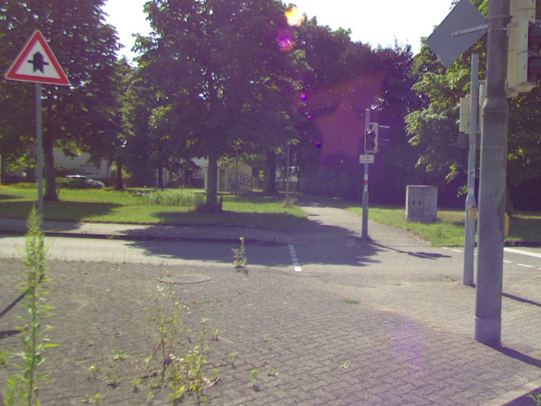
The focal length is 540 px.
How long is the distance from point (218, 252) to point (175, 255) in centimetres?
97

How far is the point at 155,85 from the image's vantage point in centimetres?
2088

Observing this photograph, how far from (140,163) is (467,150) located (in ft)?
97.4

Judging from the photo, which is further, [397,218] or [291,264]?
[397,218]

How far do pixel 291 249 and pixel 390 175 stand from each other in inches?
1173

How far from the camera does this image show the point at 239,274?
8914mm

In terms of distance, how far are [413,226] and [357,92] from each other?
20241 mm

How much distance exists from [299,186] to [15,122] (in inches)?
1182

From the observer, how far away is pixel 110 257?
1157 cm

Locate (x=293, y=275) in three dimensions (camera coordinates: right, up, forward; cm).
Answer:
(39, -115, 896)

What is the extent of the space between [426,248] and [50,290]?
8.94 metres

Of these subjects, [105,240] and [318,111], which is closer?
[105,240]

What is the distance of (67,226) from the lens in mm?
17608

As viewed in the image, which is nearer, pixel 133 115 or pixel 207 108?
pixel 207 108

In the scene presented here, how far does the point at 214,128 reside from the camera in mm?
21367

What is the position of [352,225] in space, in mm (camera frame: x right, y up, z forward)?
(2776, -727, 17961)

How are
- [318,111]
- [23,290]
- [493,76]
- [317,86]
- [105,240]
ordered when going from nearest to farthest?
[493,76] < [23,290] < [105,240] < [318,111] < [317,86]

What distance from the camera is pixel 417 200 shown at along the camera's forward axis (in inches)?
764

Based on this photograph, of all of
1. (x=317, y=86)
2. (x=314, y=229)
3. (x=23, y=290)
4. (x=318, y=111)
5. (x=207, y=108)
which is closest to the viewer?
(x=23, y=290)

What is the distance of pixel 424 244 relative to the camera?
14163 millimetres

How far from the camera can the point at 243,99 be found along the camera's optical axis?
19.8 m

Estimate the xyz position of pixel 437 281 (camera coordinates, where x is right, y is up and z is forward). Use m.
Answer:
(2.73, -1.23, 8.55)

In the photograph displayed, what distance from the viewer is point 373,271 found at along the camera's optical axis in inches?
373
